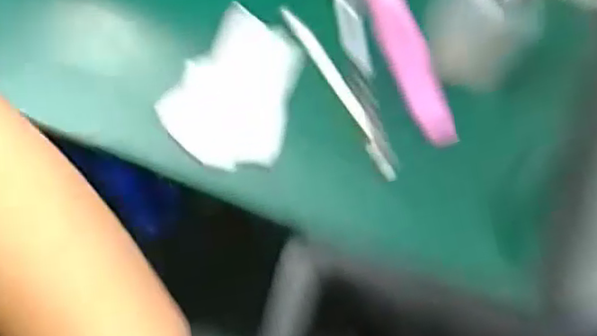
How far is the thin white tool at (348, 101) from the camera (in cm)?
55.6
